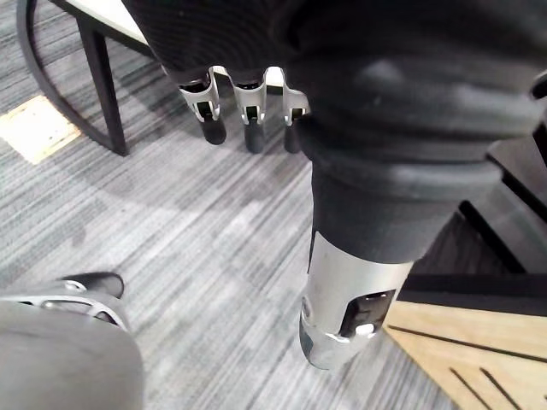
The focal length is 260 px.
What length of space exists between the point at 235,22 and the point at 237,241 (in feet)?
1.906

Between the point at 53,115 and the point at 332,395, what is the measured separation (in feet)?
2.922

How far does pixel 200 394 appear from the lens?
531 mm

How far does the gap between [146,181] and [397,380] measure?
2.722 feet

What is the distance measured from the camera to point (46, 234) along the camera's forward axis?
1.616 feet

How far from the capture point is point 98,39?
315 mm

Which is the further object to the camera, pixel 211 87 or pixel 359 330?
pixel 211 87

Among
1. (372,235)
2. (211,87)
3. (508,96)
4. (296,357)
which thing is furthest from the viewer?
(296,357)

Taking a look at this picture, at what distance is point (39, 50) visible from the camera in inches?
21.74

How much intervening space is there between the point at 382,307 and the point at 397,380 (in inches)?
31.50

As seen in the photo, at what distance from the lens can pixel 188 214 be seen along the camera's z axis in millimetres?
597

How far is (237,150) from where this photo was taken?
0.680 meters

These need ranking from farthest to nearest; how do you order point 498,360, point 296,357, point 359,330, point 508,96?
point 296,357
point 498,360
point 359,330
point 508,96

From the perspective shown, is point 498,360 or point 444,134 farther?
point 498,360

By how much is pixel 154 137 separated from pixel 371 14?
657 millimetres

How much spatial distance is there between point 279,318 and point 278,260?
13.6 cm

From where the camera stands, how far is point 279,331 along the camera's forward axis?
2.032 feet

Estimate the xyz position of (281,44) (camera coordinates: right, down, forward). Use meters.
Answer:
(0.000, -0.041, 0.063)

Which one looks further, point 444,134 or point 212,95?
point 212,95

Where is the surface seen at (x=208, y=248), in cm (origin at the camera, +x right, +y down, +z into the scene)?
(-16.6, 8.2, 59.9)

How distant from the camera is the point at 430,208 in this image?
6.7 centimetres

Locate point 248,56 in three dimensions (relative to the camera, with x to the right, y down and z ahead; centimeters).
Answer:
(-1.0, -4.6, 7.7)

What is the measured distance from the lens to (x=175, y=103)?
2.114 feet
